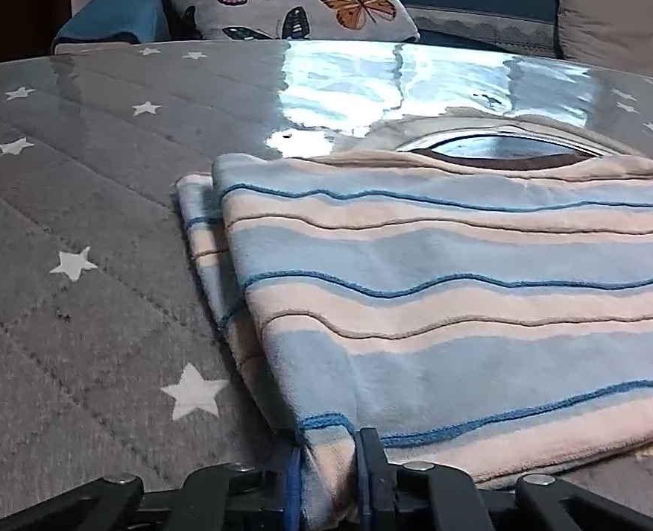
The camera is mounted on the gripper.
please estimate depth for the surface at (x=632, y=489)
Tell me briefly.
The camera is separated from the surface at (x=632, y=489) by 6.5 inches.

What depth does the camera see the surface at (x=159, y=80) at? Tell me briefly.
The z-distance from the camera to the surface at (x=159, y=80) is 17.1 inches.

Could you estimate how far the surface at (x=525, y=140) is from the camera? Tell me briefly.
The surface at (x=525, y=140) has a depth from the camera of 15.4 inches.

How far does the surface at (x=359, y=438) sit from the surface at (x=402, y=200)? Tell me briefly.
From the surface at (x=402, y=200) to the surface at (x=359, y=438) it is 6.5 inches.

